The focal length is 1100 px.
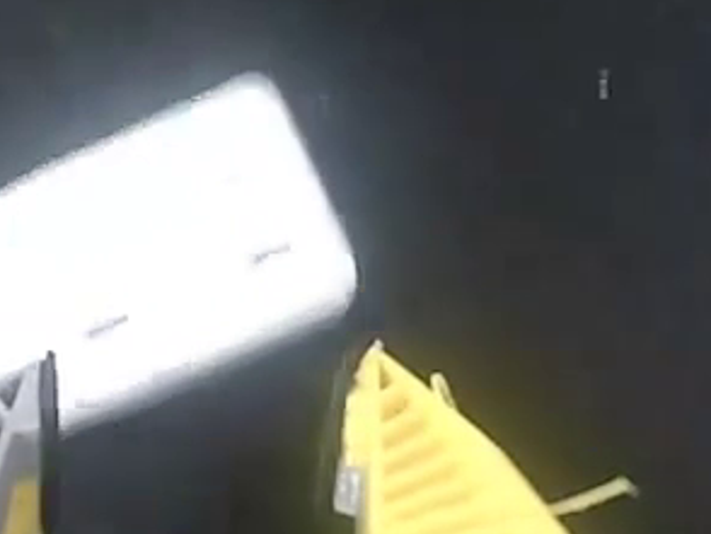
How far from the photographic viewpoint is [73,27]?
0.17 metres

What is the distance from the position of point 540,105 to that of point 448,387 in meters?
0.05

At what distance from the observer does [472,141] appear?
0.17 metres

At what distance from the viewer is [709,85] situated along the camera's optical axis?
0.18 m

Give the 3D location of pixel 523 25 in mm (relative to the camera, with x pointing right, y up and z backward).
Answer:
(25, 37, -176)

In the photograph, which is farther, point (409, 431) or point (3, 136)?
point (3, 136)

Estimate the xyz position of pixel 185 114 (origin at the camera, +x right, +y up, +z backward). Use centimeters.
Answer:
(-2.5, 2.2, -15.9)

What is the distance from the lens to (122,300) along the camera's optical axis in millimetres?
148

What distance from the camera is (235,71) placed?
16.8 centimetres

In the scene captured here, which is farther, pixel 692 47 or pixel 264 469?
pixel 692 47

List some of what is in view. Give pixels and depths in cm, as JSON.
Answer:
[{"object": "socket", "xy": [143, 250], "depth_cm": 15.0}]

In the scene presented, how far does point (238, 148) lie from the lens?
0.508ft

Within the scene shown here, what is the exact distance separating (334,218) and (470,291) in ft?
0.07

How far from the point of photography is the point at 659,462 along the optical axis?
0.16m

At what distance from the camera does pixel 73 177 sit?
6.02 inches

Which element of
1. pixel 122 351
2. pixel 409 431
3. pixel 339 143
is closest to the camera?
pixel 409 431

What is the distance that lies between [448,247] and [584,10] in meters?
0.04

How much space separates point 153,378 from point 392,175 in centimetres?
4.8
